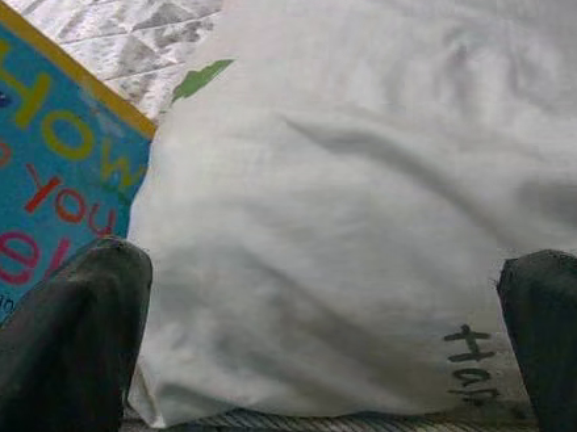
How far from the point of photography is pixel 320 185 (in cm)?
21.9

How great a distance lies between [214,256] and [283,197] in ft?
0.131

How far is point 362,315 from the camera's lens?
0.713 feet

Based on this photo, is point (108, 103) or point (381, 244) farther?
point (108, 103)

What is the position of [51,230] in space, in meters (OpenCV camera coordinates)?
(-0.125, 0.008, 0.284)

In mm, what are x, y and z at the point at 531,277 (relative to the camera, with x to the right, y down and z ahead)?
(41, 10, 90)

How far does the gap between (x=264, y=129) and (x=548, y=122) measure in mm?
114

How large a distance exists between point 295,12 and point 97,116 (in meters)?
0.136

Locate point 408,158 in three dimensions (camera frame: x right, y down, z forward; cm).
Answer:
(4.6, -2.2, 20.7)

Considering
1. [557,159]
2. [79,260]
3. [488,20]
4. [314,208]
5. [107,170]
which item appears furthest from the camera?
[107,170]

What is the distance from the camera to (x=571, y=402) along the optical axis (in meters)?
0.077

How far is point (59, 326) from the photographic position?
66 millimetres

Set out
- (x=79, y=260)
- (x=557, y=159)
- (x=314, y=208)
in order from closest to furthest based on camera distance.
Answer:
(x=79, y=260) → (x=557, y=159) → (x=314, y=208)

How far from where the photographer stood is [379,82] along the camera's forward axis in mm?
235

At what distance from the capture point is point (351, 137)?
21.9 centimetres

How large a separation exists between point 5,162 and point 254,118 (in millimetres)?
135

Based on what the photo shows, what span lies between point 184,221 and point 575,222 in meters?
0.156

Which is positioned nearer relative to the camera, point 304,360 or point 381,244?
point 381,244

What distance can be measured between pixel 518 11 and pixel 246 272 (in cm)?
17.6

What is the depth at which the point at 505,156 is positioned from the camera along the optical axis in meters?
0.196

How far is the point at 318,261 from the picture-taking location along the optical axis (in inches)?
8.55

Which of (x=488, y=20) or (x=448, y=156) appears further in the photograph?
(x=488, y=20)

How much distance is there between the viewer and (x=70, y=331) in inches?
2.61
